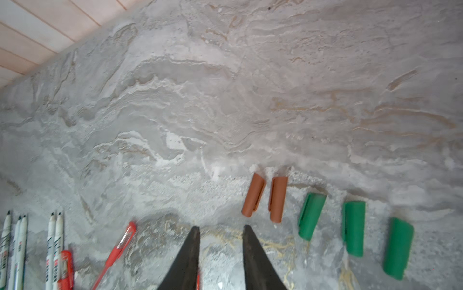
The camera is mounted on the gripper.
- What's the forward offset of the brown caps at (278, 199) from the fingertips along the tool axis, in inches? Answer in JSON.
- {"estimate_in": 2.3}
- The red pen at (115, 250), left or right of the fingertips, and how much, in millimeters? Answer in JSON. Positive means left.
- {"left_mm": 147}
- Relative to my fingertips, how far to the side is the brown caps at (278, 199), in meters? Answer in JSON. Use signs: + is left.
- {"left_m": -0.054}
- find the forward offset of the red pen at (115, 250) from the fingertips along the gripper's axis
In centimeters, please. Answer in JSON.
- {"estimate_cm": 7.2}
